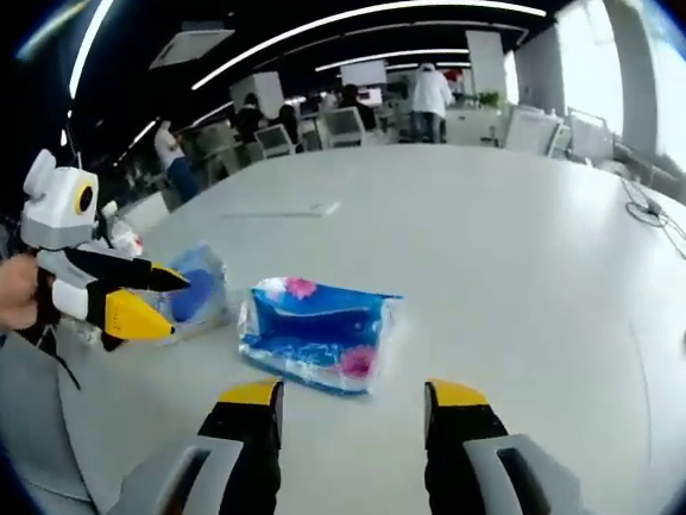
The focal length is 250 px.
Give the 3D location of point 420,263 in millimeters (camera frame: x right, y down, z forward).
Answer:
(89, 6, 280)

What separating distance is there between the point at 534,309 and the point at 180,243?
65.9 cm

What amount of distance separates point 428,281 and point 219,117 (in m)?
5.593

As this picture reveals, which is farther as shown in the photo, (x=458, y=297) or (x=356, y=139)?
(x=356, y=139)

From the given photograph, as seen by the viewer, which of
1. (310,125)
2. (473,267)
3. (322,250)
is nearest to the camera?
(473,267)

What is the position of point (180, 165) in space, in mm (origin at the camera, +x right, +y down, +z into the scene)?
(-1979, -1145, 2450)

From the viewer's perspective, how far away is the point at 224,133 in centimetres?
411.9

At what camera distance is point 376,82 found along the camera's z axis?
2723 mm

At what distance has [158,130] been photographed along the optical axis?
2.238 meters

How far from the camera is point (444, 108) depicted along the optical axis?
7.471 ft

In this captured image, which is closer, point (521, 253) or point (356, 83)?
point (521, 253)

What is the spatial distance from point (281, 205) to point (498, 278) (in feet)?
1.467

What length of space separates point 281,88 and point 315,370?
5.340 m

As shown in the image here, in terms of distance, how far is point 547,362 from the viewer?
0.468ft

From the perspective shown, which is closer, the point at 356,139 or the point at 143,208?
the point at 143,208

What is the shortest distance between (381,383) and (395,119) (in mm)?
3215

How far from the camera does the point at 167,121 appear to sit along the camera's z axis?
2.336 metres

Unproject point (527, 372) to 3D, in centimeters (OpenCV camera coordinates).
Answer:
(14.6, 8.9, 14.3)

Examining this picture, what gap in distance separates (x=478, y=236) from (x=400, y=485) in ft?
0.987

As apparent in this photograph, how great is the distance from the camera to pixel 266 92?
3.986 m

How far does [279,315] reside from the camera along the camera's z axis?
0.706 feet

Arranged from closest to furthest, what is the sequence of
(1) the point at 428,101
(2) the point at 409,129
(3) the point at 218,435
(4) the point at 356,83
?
1. (3) the point at 218,435
2. (1) the point at 428,101
3. (2) the point at 409,129
4. (4) the point at 356,83

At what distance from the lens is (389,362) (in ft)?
0.612
